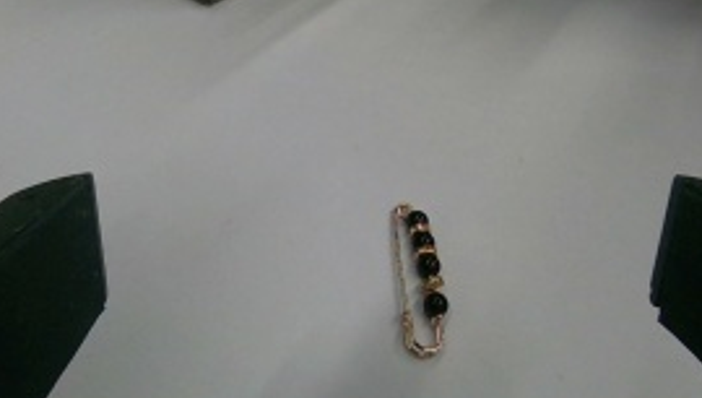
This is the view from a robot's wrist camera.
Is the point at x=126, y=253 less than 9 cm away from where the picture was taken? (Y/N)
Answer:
N
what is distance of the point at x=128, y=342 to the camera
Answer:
Approximately 15.3 cm.
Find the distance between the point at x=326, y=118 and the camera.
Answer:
It's roughly 22.5 cm from the lens.
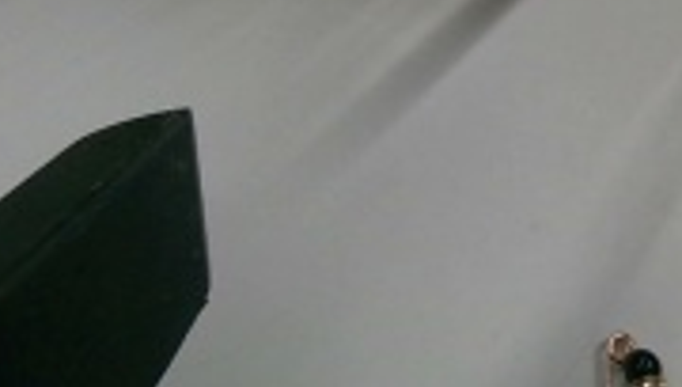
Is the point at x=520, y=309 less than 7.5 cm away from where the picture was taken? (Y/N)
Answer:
N
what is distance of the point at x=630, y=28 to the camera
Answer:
Approximately 22.5 cm.
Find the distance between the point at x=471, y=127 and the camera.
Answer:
It's roughly 20.6 cm from the lens.
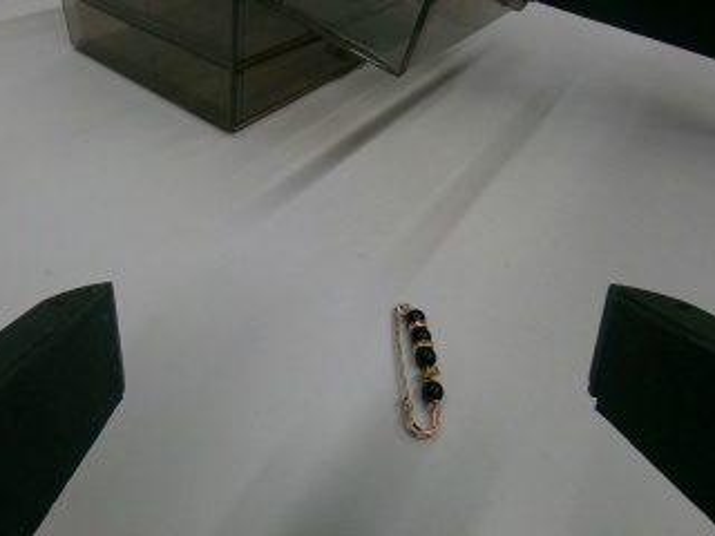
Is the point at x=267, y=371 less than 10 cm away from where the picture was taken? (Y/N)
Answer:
N
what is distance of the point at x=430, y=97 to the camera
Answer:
Approximately 33.1 cm.
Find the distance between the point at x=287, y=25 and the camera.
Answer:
It's roughly 24.8 cm from the lens.
